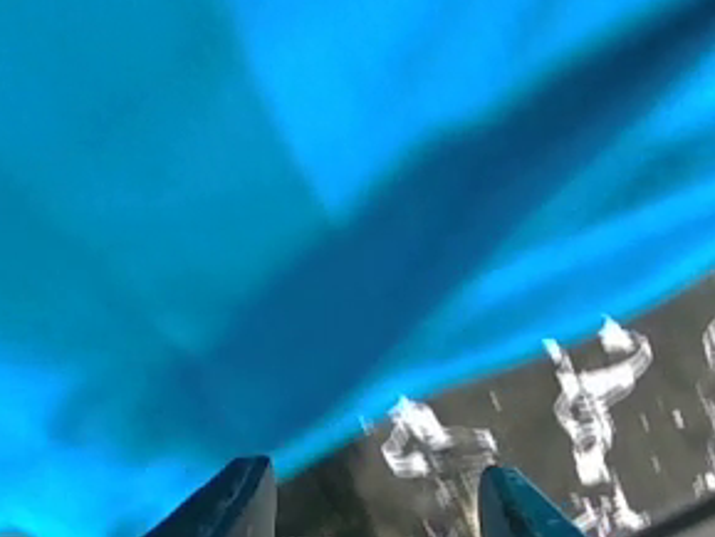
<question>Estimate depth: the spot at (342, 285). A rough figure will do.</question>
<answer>Around 17 centimeters.</answer>
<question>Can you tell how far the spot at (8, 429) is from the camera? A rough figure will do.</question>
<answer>Looks like 16 centimeters.</answer>
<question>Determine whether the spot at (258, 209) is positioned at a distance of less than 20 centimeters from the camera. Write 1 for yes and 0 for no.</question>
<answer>1</answer>
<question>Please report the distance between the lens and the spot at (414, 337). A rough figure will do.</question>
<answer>The depth is 18 centimeters.</answer>
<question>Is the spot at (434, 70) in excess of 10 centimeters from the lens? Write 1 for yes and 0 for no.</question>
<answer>1</answer>
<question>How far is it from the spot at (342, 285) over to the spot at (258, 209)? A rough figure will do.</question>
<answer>Around 3 centimeters.</answer>
